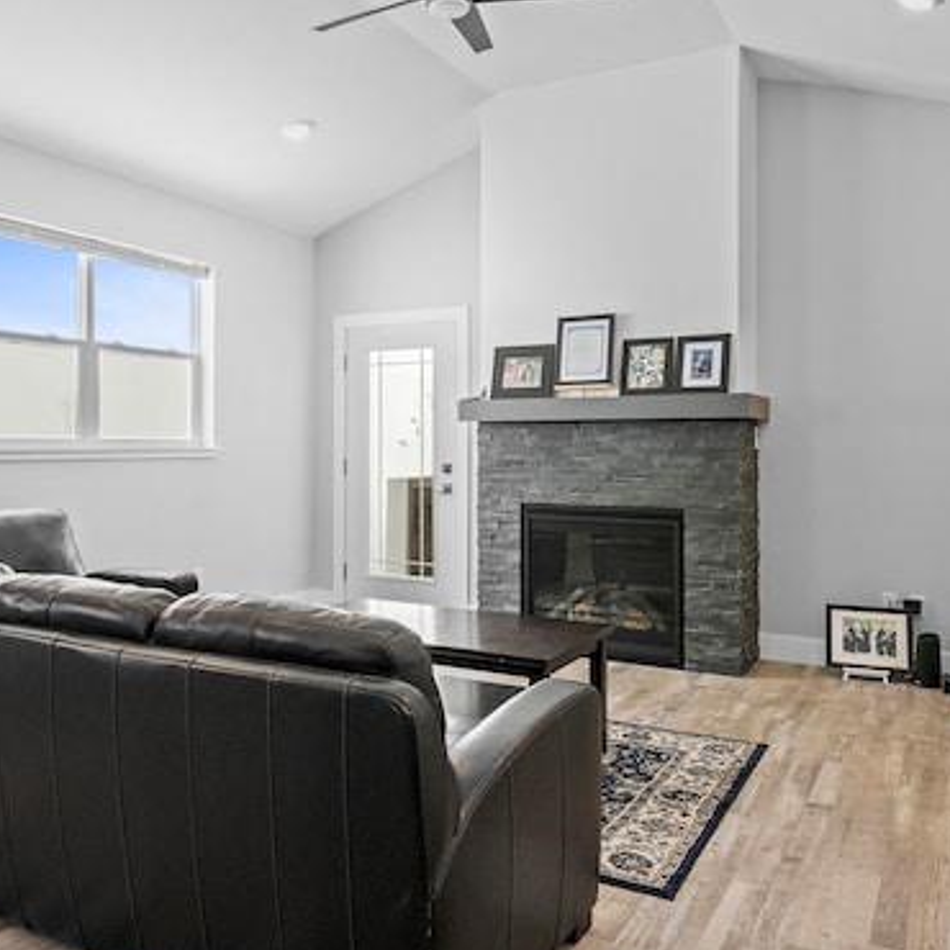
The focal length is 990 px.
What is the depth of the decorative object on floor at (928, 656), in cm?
460.5
